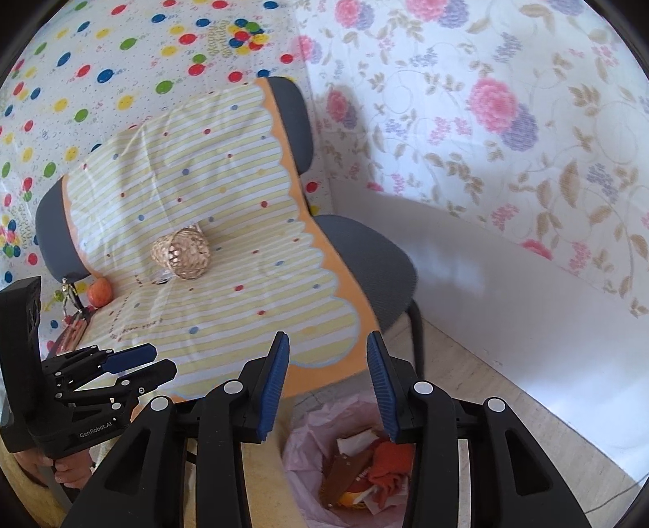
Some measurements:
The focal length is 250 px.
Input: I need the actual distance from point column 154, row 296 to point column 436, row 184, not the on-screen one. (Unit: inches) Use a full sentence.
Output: The Euclidean distance from point column 154, row 296 to point column 436, row 184 measures 25.9 in.
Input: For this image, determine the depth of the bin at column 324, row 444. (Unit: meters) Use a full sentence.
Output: The bin at column 324, row 444 appears at a camera distance of 0.387 m.
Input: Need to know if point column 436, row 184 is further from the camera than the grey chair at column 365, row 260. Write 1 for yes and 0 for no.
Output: 1
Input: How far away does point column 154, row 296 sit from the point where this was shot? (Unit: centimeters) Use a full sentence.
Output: Point column 154, row 296 is at a depth of 39.8 cm.
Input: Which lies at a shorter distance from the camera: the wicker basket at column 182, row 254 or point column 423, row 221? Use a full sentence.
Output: From the camera's viewpoint, the closer of the wicker basket at column 182, row 254 and point column 423, row 221 is the wicker basket at column 182, row 254.
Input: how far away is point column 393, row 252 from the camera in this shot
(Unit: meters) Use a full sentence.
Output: Point column 393, row 252 is at a depth of 0.359 m.
